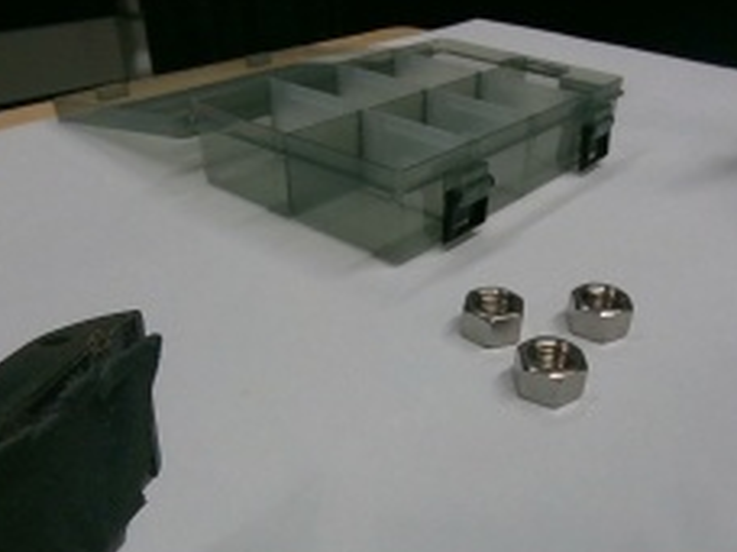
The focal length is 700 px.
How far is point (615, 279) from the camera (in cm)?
28.7
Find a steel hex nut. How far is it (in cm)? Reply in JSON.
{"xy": [492, 308], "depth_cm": 25.2}
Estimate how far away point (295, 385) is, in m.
0.221
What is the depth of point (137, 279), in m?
0.269
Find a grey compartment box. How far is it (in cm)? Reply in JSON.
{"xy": [389, 143], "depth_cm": 32.3}
